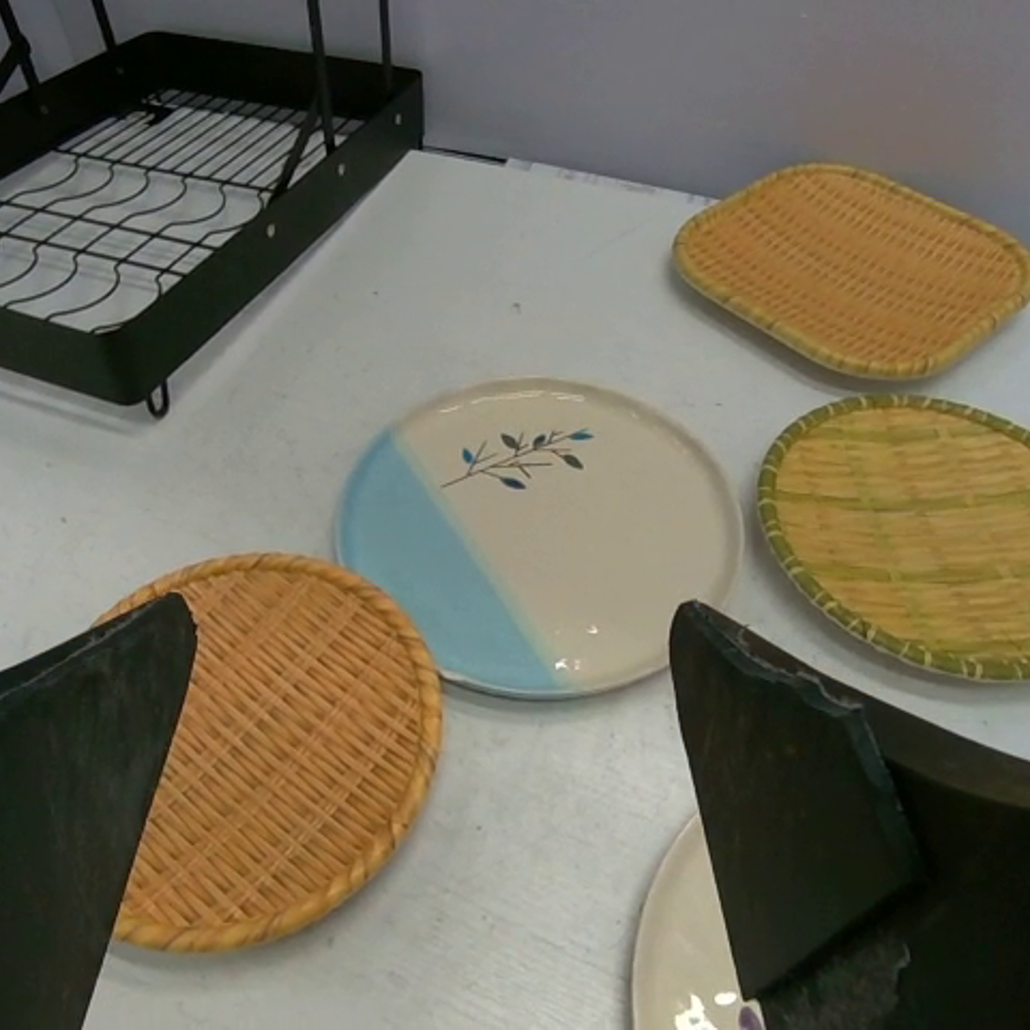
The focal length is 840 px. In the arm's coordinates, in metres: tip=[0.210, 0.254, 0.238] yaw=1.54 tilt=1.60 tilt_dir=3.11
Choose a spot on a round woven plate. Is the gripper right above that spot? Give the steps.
Round woven plate: at (299, 771)
Where the gripper would land: (479, 953)
Offset right in the picture ≈ -0.075 m
Offset up in the picture ≈ 0.068 m
Picture right, in the arm's axes = (cos(yaw), sin(yaw)) = (cos(1.54), sin(1.54)) = (0.031, 1.000)
Picture up, in the arm's axes = (-sin(yaw), cos(yaw)) = (-1.000, 0.031)
Move = offset right * picture right + offset up * picture up = -0.075 * (0.031, 1.000) + 0.068 * (-1.000, 0.031) = (-0.070, -0.073) m
Goal = tip + move = (0.210, 0.254) + (-0.070, -0.073) = (0.140, 0.181) m
Length of the move = sqrt((-0.070)^2 + (-0.073)^2) = 0.101 m
Lined up (within 0.02 m)? 0.101 >= 0.02, so no
